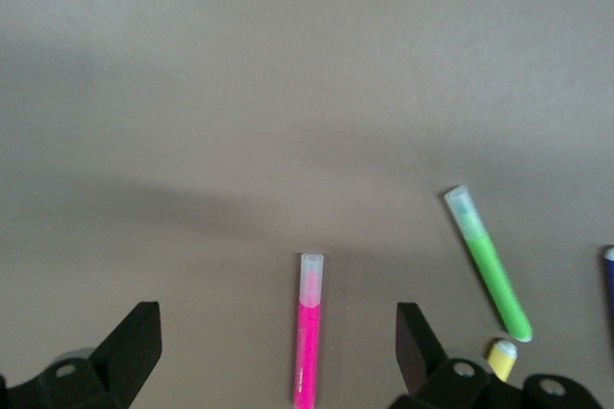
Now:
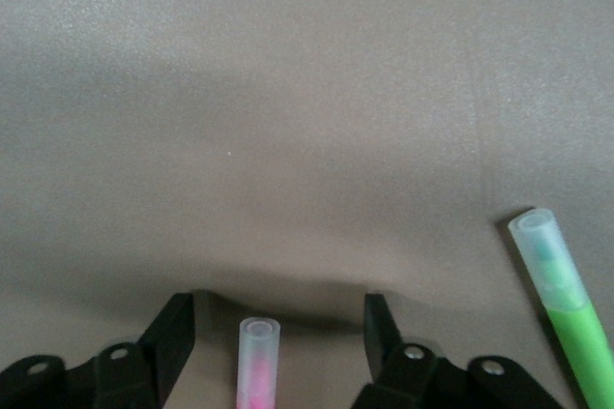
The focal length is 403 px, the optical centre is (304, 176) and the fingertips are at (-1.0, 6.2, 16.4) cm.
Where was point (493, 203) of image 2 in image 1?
[436, 184]
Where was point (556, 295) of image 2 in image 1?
[469, 231]
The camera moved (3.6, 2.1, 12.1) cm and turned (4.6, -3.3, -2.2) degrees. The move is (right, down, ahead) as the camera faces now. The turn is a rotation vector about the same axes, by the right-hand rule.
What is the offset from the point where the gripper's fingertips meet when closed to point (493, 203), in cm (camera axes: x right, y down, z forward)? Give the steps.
Match in image 1: (436, 184)
Lens distortion: small
Corrected for the turn = (436, 184) rotated by (-4.6, 3.3, 2.2) degrees = (462, 223)
Parallax in x = 462 - 493 = -31 px
Pixels from centre = 462 - 304 = 158 px
Depth = (focal length · move right - pixels from centre · move ahead) / parallax = (403 · 3.6 - 158 · 12.1) / (-31) = (1450.8 - 1911.8) / (-31) = -461 / (-31) = 14.9 cm
Right of the camera = (x - centre x) · depth / focal length = (493 - 304) · 14.9 / 403 = 7.0 cm
Down from the camera = (y - centre y) · depth / focal length = (203 - 176) · 14.9 / 403 = 1.0 cm
Offset = (right, down, depth) - fingertips = (7.0, 1.0, 14.9) - (-1.0, 6.2, 16.4) = (8.0, -5.2, -1.5) cm
Between the fingers? no
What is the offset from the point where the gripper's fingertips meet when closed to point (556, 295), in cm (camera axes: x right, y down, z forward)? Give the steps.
Match in image 1: (469, 231)
Lens distortion: small
Corrected for the turn = (469, 231) rotated by (-4.6, 3.3, 2.2) degrees = (497, 273)
Parallax in x = 497 - 556 = -59 px
Pixels from centre = 497 - 304 = 193 px
Depth = (focal length · move right - pixels from centre · move ahead) / parallax = (403 · 3.6 - 193 · 12.1) / (-59) = (1450.8 - 2335.3) / (-59) = -884.5 / (-59) = 15.0 cm
Right of the camera ≈ 9.5 cm
Down from the camera ≈ 4.5 cm
Offset = (right, down, depth) - fingertips = (9.5, 4.5, 15.0) - (-1.0, 6.2, 16.4) = (10.5, -1.7, -1.4) cm
Between the fingers? no
